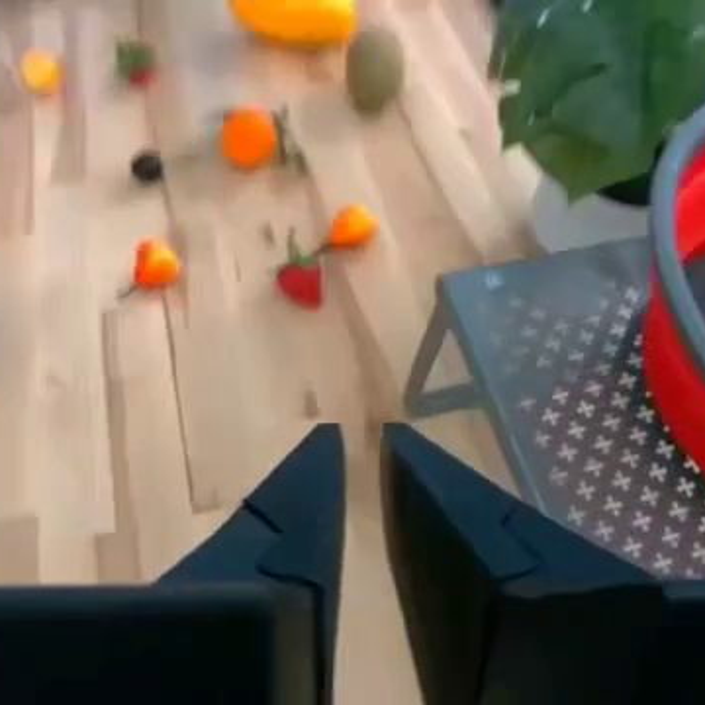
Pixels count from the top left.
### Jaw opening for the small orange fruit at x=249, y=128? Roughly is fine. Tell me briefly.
To fit around the small orange fruit at x=249, y=128, the fingers should spread 4 centimetres.

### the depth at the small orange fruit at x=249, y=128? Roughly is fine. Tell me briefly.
The small orange fruit at x=249, y=128 lies at roughly 49 centimetres from the camera.

